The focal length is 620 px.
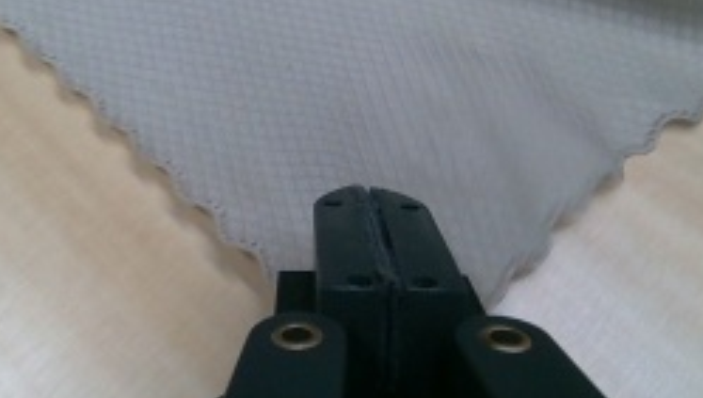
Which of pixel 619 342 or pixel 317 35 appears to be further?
pixel 317 35

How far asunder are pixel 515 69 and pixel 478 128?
0.020 m

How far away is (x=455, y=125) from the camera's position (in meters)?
0.140

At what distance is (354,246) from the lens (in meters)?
0.086

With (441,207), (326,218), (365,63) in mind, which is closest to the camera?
(326,218)

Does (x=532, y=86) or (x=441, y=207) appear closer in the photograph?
(x=441, y=207)

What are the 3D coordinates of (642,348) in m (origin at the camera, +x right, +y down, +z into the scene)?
(0.056, 0.029, 0.121)

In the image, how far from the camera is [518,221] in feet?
0.411

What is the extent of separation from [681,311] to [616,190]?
28 millimetres

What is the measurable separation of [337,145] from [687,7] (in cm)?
10.1

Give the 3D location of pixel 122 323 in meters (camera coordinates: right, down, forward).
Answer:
(-0.044, 0.024, 0.116)

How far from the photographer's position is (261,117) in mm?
127

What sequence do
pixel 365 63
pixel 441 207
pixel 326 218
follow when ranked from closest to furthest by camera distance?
pixel 326 218 → pixel 441 207 → pixel 365 63

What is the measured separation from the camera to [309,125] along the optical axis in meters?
0.126

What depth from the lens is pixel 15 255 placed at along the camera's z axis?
12.0 centimetres

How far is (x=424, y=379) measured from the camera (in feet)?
0.252

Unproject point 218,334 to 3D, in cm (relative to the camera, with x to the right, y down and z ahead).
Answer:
(-2.6, 2.6, 11.6)

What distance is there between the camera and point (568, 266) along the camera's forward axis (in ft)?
0.418

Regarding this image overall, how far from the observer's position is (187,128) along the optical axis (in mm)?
124

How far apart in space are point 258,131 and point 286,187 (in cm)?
1.6

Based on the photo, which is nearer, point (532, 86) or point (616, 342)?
point (616, 342)

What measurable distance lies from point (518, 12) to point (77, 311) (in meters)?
0.124

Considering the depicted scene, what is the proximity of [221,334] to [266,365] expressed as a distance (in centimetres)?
5.5
